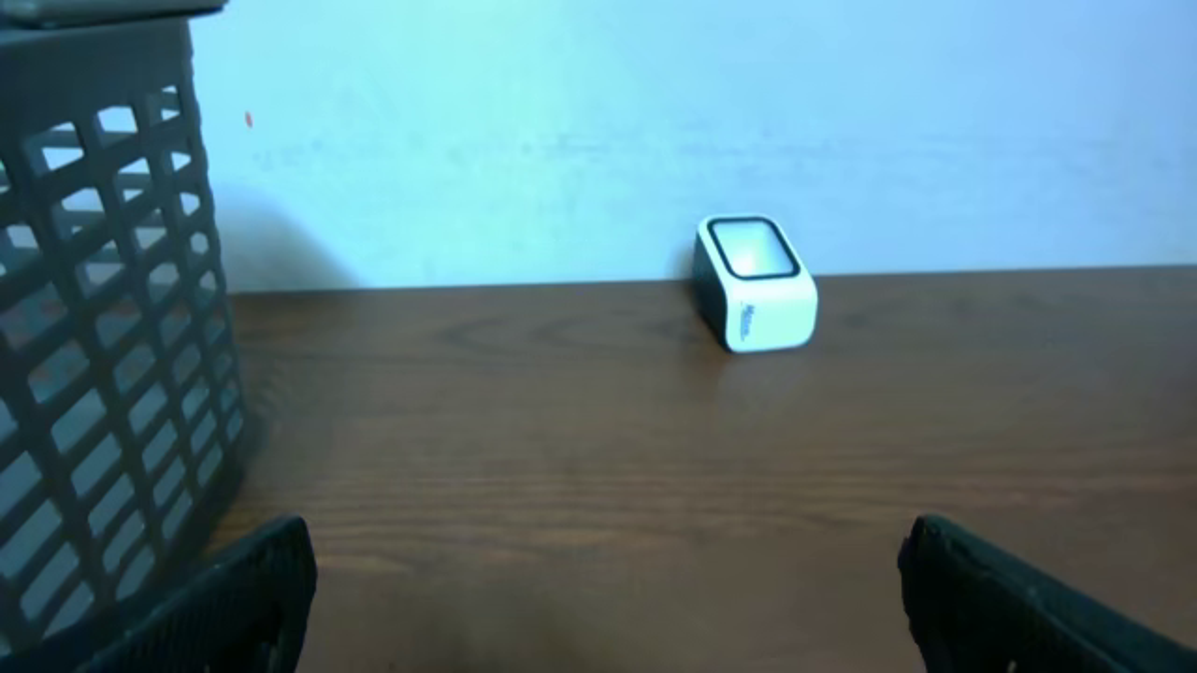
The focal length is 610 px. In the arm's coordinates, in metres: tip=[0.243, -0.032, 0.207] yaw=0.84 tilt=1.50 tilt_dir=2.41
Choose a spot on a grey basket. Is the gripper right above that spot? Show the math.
Grey basket: at (122, 412)
Spot straight below the gripper: below the picture
Error right in the picture ≈ -0.199 m
Error up in the picture ≈ 0.138 m
Picture right, in the arm's axes = (cos(yaw), sin(yaw)) = (cos(0.84), sin(0.84)) = (0.667, 0.745)
Picture up, in the arm's axes = (-sin(yaw), cos(yaw)) = (-0.745, 0.667)
Move = error right × picture right + error up × picture up = -0.199 × (0.667, 0.745) + 0.138 × (-0.745, 0.667) = (-0.236, -0.056) m
Target = tip + move = (0.243, -0.032) + (-0.236, -0.056) = (0.007, -0.088) m
Length of the move = √((-0.236)² + (-0.056)²) = 0.243 m
Lined up (within 0.02 m)? 0.243 ≥ 0.02, so no
